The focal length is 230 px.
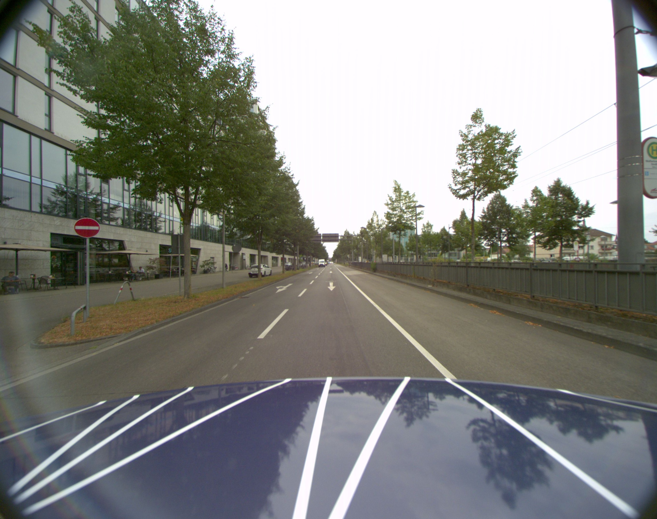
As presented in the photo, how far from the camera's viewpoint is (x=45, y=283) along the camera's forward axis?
15291 mm

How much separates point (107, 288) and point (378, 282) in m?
19.4

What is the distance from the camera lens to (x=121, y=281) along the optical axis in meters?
20.9

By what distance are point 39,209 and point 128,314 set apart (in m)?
15.7

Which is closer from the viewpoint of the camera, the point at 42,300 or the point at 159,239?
the point at 42,300

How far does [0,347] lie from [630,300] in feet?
42.1

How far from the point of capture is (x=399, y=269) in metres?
17.8

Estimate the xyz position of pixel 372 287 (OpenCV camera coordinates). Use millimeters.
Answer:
(2616, 1552, 13972)

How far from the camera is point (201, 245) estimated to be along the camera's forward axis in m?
33.6

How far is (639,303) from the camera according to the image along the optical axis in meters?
3.92

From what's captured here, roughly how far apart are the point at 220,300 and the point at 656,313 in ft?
38.9

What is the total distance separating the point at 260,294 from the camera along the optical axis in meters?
12.9

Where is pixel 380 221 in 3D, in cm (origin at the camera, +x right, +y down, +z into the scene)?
(640, -510, 2898)

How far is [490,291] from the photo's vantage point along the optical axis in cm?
752

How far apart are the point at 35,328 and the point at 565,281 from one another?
46.5 feet

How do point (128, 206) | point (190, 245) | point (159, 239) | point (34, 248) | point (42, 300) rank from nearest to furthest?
point (190, 245), point (42, 300), point (34, 248), point (128, 206), point (159, 239)

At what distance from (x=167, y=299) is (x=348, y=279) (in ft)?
43.4

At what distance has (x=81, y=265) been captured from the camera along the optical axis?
16.6m

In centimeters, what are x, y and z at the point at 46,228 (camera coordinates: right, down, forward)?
(-1892, -224, 1541)

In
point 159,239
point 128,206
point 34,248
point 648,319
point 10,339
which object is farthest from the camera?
point 159,239

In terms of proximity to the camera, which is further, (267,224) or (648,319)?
(267,224)

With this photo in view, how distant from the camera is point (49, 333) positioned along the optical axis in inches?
250

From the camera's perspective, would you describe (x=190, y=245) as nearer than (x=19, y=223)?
Yes
